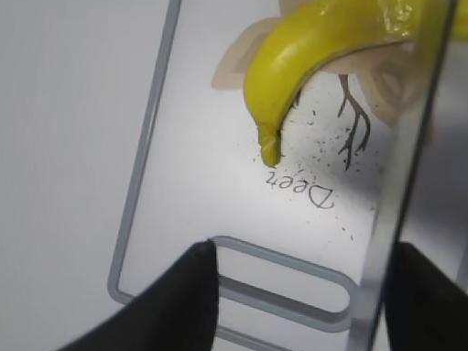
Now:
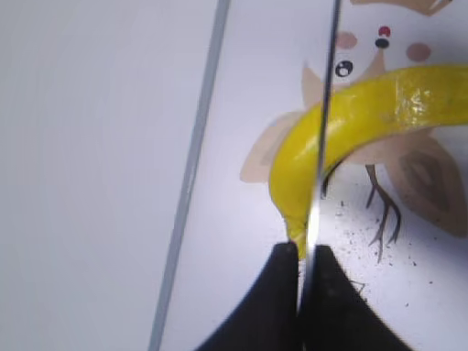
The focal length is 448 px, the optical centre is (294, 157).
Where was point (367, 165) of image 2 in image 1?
[341, 75]
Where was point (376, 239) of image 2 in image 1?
[346, 147]
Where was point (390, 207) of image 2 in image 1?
[360, 116]
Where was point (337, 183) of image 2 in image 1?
[310, 93]
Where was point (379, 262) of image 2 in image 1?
[347, 169]
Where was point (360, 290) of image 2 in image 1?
[327, 195]
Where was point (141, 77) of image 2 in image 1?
out of view
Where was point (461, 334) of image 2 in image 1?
[416, 233]
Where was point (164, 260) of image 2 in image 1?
[131, 167]
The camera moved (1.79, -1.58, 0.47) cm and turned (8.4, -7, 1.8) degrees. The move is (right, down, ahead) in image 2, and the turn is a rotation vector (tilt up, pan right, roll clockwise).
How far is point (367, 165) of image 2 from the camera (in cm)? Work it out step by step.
In image 1: (341, 75)
Lens distortion: small
Without the rotation = (341, 75) rotated by (-8.4, 7, -1.8) degrees = (395, 138)
Shift in x = 395 - 367 = 28 px
Pixels from centre = 395 - 294 = 101 px
Depth = (focal length · move right - pixels from centre · move ahead) / shift = (448 · 1.79 - 101 · 0.47) / 28 = (801.92 - 47.47) / 28 = 754.45 / 28 = 26.9 cm
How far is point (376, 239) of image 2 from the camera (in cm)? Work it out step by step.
In image 1: (346, 147)
Lens distortion: small
Without the rotation = (346, 147) rotated by (-8.4, 7, -1.8) degrees = (404, 211)
Shift in x = 404 - 376 = 28 px
Pixels from centre = 404 - 294 = 110 px
Depth = (focal length · move right - pixels from centre · move ahead) / shift = (448 · 1.79 - 110 · 0.47) / 28 = (801.92 - 51.7) / 28 = 750.22 / 28 = 26.8 cm
